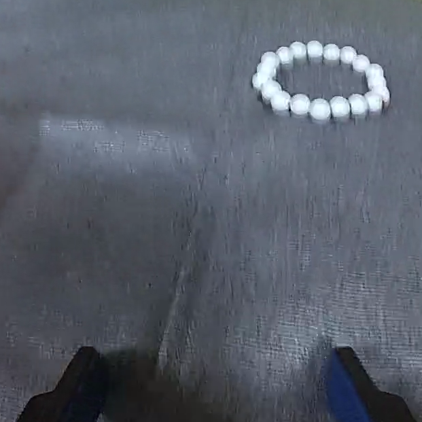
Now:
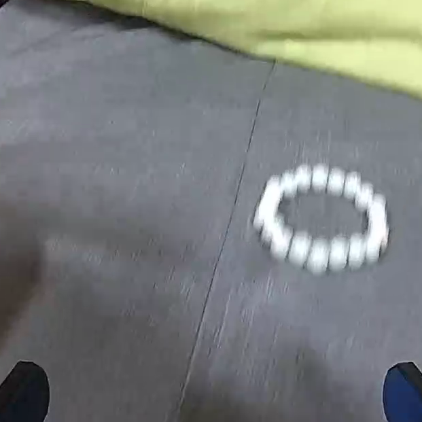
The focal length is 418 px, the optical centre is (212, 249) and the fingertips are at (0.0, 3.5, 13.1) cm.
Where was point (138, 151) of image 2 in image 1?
[132, 47]
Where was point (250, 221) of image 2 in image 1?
[248, 86]
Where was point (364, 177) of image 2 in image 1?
[359, 51]
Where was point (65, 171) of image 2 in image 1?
[61, 70]
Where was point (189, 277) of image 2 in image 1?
[189, 138]
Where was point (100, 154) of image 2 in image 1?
[94, 53]
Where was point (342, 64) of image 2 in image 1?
out of view
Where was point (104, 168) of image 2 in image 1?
[100, 64]
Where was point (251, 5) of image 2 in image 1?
out of view
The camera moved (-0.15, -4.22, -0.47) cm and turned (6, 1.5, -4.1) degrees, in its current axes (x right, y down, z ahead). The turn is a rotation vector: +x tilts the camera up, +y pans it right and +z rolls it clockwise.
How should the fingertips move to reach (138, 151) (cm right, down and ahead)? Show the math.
Same point in image 1: (132, 47)
Lens distortion: too large to triangulate
Depth by eye ≈ 23.3 cm
Right of the camera ≈ -4.2 cm
Down from the camera ≈ -5.6 cm
Offset = (right, down, depth) - fingertips = (-4.2, -5.6, 23.3) - (0.0, 3.5, 13.1) = (-4.2, -9.1, 10.2) cm
If I closed now, would that point be between the fingertips? no
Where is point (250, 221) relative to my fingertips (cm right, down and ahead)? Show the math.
Same point in image 1: (248, 86)
Lens distortion: too large to triangulate
Depth by eye ≈ 20.4 cm
Right of the camera = (x - centre x) × depth / focal length = (250 - 212) × 20.4 / 418 = 1.9 cm
Down from the camera = (y - centre y) × depth / focal length = (221 - 249) × 20.4 / 418 = -1.4 cm
Offset = (right, down, depth) - fingertips = (1.9, -1.4, 20.4) - (0.0, 3.5, 13.1) = (1.9, -4.9, 7.3) cm
If I closed now, would that point be between the fingertips? no
